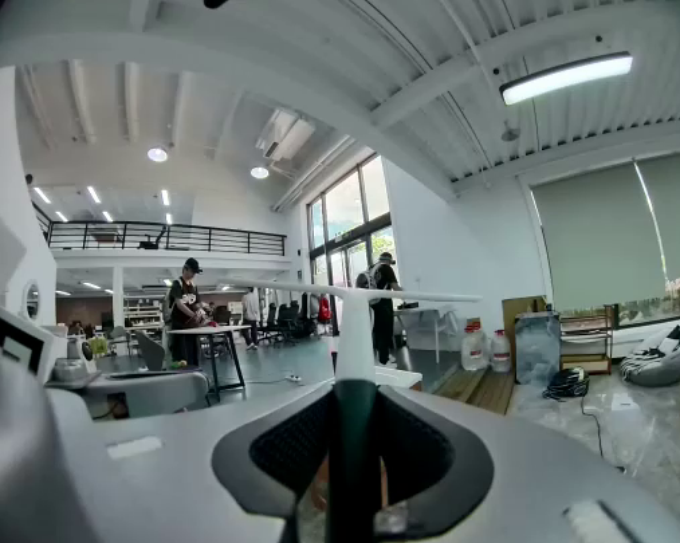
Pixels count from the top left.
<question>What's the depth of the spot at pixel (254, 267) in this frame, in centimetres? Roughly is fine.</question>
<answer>Approximately 634 centimetres.</answer>
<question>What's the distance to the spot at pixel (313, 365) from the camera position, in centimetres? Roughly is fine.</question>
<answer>The depth is 285 centimetres.</answer>
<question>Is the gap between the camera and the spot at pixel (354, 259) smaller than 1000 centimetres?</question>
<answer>Yes</answer>
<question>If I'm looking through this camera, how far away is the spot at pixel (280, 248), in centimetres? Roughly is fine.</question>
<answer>Roughly 711 centimetres.</answer>
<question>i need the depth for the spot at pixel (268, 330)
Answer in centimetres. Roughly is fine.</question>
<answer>It's about 512 centimetres away.</answer>
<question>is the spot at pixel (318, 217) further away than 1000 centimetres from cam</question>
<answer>No</answer>
